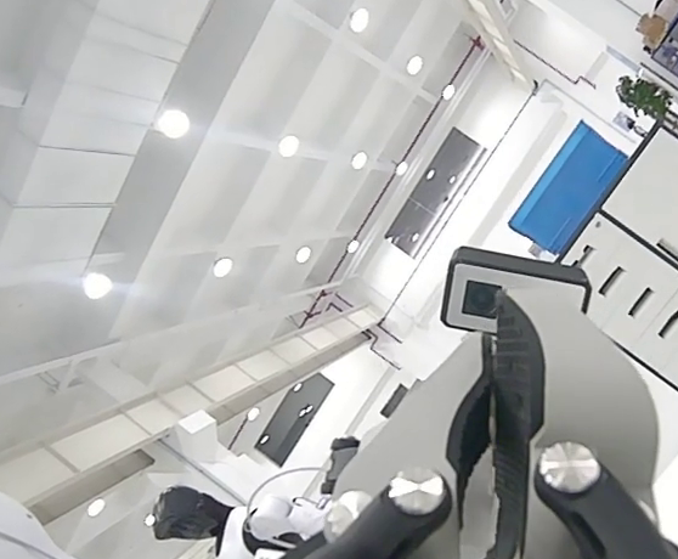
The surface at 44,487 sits 179 in from the camera.
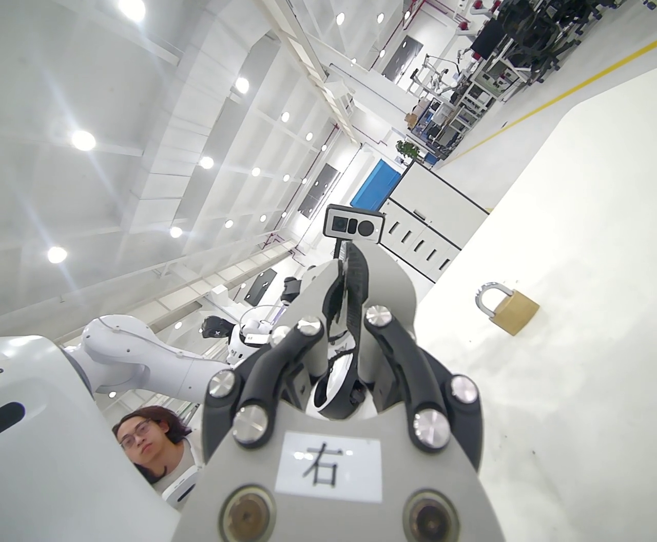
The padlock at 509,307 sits 10 in from the camera.
